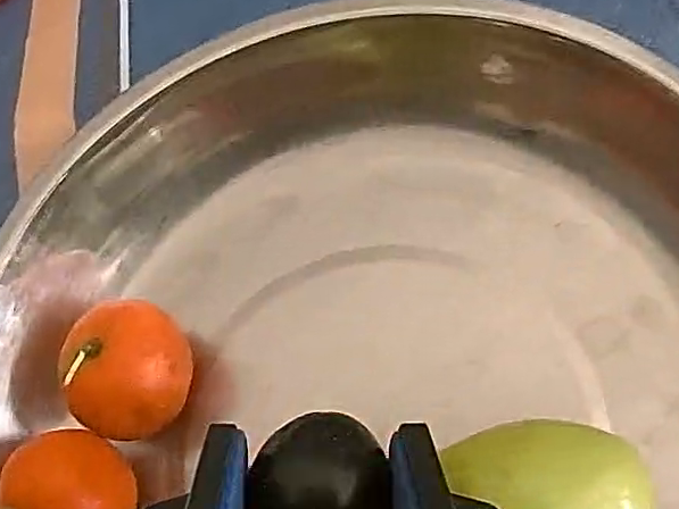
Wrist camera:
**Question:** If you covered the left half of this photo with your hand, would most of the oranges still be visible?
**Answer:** No.

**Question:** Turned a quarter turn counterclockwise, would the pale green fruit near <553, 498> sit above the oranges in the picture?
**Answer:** Yes.

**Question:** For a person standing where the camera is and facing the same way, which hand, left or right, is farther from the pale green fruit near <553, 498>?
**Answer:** Left.

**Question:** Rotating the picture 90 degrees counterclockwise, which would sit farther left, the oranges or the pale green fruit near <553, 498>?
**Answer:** The oranges.

